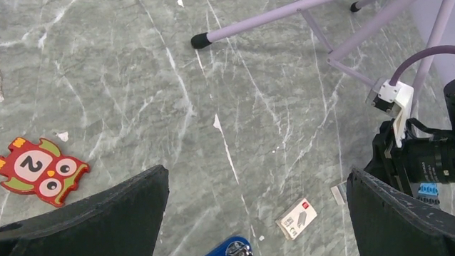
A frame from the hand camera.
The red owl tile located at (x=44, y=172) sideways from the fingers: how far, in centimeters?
Left by 21 cm.
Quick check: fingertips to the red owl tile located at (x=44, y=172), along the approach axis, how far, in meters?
0.08 m.
